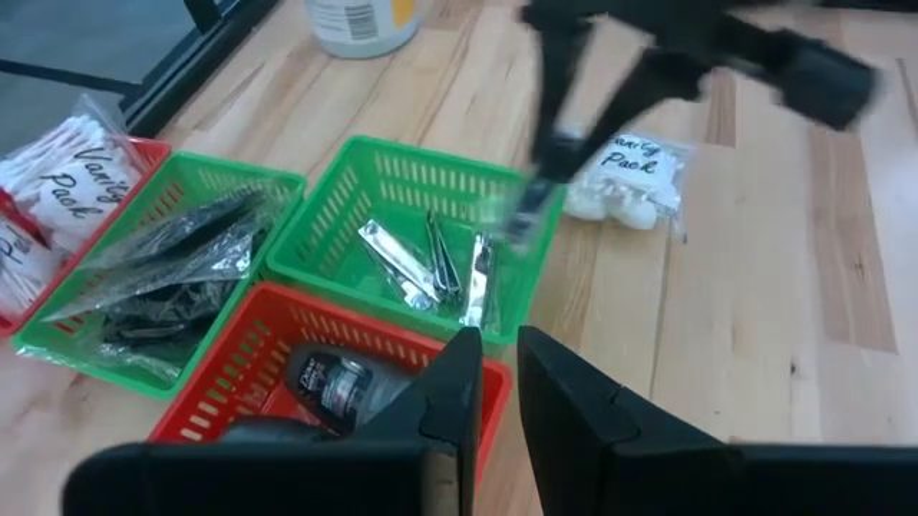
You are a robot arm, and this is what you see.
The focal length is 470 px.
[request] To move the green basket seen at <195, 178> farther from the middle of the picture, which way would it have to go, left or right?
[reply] Left
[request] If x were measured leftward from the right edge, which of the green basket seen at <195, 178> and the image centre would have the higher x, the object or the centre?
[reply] The object
